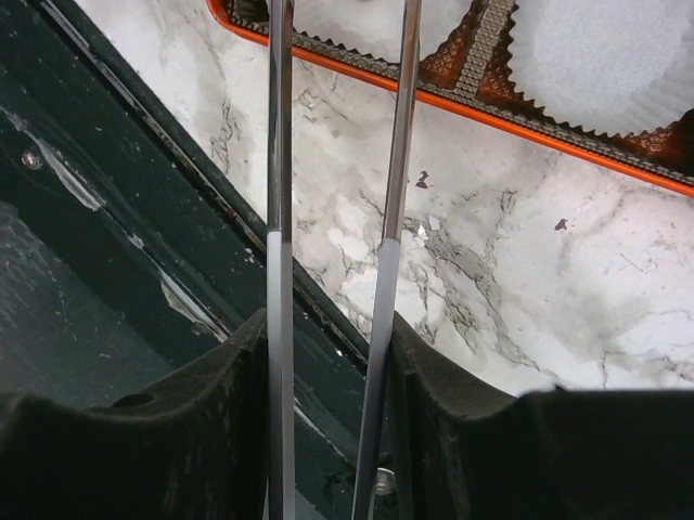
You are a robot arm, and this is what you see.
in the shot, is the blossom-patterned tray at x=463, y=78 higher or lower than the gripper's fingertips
In the shot, the blossom-patterned tray at x=463, y=78 appears higher than the gripper's fingertips.
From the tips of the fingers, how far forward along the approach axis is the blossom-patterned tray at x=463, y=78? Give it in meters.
Approx. 0.081 meters.
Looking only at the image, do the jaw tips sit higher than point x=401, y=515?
Yes.
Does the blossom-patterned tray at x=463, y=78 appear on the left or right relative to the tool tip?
Easy: right.
